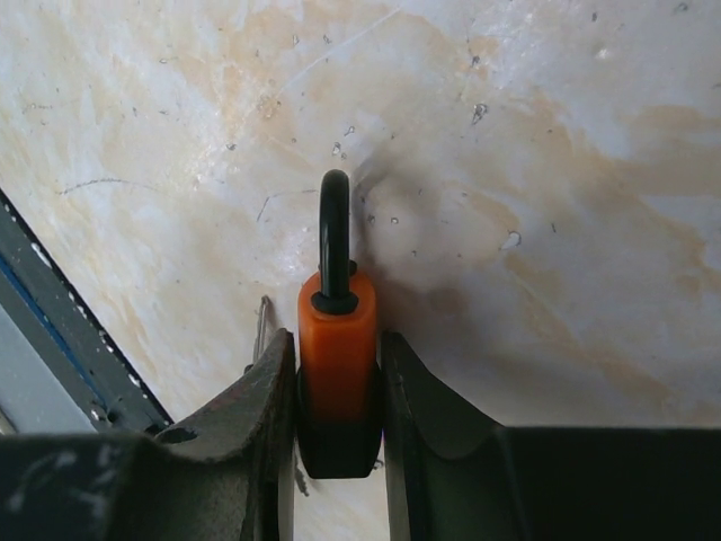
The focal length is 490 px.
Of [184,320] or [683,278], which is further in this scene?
[184,320]

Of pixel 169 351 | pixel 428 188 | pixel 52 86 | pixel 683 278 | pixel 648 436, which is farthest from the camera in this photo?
pixel 169 351

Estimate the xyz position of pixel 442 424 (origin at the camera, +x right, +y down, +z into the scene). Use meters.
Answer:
(0.013, 0.025, 0.078)

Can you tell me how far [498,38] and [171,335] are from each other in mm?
202

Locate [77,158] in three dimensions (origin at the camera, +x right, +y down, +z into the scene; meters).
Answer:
(-0.128, -0.050, 0.219)

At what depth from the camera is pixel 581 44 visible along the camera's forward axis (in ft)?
0.29

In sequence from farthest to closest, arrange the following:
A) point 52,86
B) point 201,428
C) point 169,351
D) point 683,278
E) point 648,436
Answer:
point 169,351
point 52,86
point 683,278
point 201,428
point 648,436

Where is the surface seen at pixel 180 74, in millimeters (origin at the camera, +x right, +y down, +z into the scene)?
(-58, -63, 156)

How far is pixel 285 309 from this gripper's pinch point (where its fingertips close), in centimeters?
3.7

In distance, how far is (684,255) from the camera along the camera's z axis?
9.4cm

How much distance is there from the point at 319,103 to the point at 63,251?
217 mm

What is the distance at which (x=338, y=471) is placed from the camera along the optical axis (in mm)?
133

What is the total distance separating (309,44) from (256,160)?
0.138 ft

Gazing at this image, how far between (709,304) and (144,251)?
0.683 ft

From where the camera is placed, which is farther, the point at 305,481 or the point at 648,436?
the point at 305,481

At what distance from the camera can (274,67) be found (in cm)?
13.2

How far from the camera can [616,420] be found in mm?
118

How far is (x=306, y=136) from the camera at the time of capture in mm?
136

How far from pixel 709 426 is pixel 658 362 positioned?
18mm

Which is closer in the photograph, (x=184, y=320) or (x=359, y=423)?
(x=359, y=423)

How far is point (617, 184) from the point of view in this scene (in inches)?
3.77

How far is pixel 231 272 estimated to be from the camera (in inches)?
7.34

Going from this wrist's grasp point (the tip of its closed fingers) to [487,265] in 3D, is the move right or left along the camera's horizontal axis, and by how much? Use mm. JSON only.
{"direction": "right", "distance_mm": 35}

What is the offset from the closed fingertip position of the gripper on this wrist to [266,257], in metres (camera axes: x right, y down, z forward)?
(-0.029, -0.026, 0.021)

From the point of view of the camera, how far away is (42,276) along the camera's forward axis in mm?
307

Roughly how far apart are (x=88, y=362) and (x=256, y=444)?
0.30m

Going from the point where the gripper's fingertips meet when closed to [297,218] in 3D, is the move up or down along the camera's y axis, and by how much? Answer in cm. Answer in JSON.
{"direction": "up", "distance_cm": 3.8}
